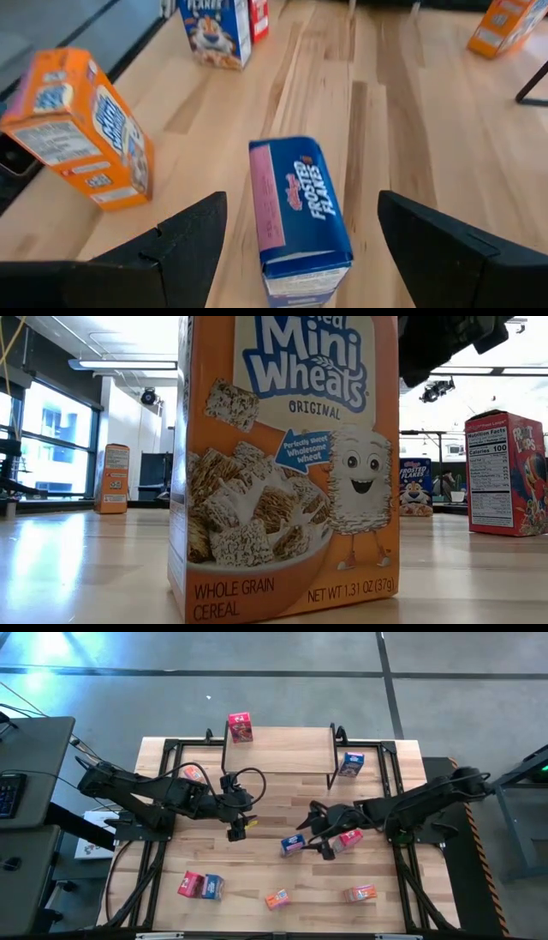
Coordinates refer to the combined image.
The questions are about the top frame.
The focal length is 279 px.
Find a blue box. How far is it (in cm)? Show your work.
Position in the image: (294, 217)
Endpoints: (256, 227), (343, 216)
Apparent size = √((343 - 256)² + (227 - 216)²) = 88 px
True size ≈ 4.0 cm
Distance from the camera = focal length × true size / apparent size = 279 × 4.0 / 88 = 12.7 cm
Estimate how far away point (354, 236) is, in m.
0.247
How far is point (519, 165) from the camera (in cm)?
29.0
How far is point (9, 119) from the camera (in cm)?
16.9
